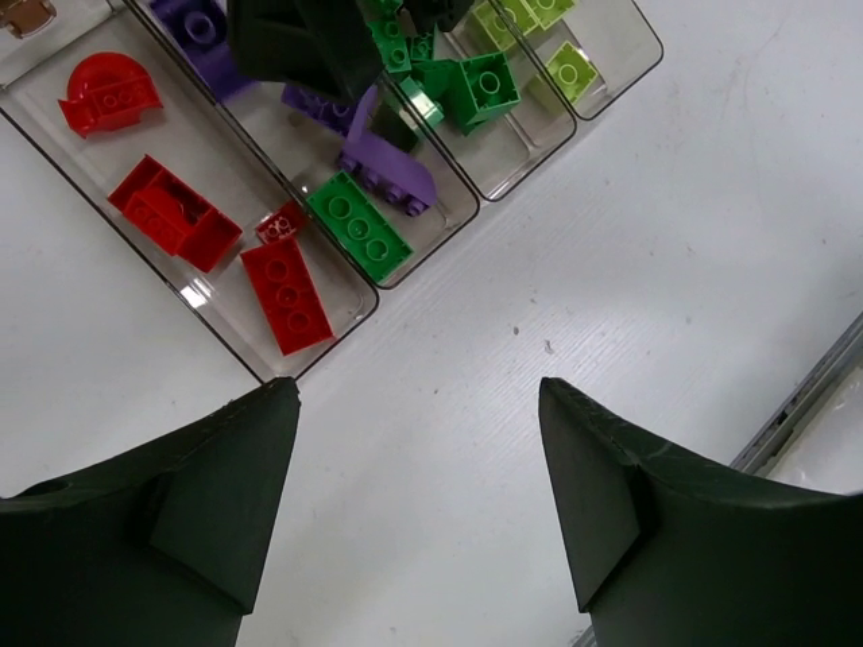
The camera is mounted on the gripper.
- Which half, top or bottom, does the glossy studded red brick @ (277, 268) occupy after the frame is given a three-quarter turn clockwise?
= bottom
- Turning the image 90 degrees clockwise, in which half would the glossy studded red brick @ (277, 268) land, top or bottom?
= top
